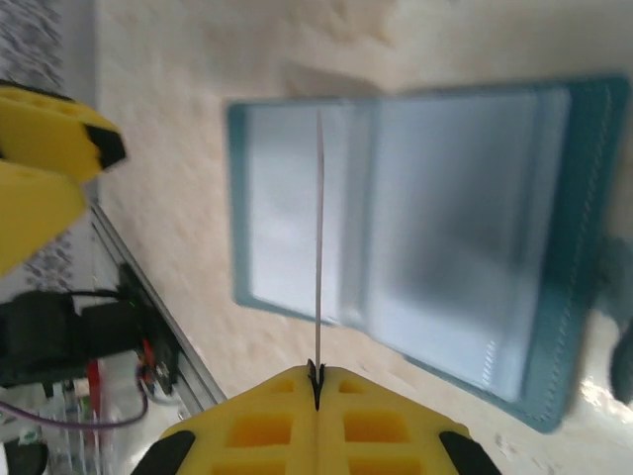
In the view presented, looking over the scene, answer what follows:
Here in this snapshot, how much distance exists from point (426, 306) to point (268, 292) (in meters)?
0.082

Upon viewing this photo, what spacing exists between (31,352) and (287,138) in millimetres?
347

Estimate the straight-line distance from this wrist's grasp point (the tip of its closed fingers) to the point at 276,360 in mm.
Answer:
162

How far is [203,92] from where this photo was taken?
28.9cm

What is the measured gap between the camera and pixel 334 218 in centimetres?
17.2

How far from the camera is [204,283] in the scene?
324mm

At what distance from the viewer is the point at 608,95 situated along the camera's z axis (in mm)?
100

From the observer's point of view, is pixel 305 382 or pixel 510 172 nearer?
pixel 305 382

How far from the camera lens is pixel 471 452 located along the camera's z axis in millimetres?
57

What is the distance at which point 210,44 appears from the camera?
0.895ft

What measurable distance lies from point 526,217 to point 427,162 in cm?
3.9

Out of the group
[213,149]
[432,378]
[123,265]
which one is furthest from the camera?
[123,265]

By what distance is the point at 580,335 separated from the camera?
0.111 metres

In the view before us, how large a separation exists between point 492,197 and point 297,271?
93 mm

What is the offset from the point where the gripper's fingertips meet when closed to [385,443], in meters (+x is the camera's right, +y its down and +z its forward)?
(0.010, -0.004, -0.034)

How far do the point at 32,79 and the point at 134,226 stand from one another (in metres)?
0.294

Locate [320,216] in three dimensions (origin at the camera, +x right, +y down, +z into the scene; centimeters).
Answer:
(0.2, -1.1, 17.2)

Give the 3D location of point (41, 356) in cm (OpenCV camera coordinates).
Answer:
(-25.8, 10.8, 36.1)

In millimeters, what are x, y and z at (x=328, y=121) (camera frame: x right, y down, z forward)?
(5, -49, 159)

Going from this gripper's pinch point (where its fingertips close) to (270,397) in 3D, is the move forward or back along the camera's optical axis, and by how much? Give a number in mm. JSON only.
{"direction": "back", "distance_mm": 19}

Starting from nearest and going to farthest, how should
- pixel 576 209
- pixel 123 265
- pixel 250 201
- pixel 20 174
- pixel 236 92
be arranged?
pixel 576 209 → pixel 20 174 → pixel 250 201 → pixel 236 92 → pixel 123 265

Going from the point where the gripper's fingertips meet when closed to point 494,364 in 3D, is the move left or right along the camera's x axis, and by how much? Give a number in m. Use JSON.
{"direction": "right", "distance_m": 0.057}

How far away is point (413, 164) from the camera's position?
144mm

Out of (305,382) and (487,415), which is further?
(487,415)

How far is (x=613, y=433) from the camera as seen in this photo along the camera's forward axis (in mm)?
110

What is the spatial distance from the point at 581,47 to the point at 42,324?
0.453 metres
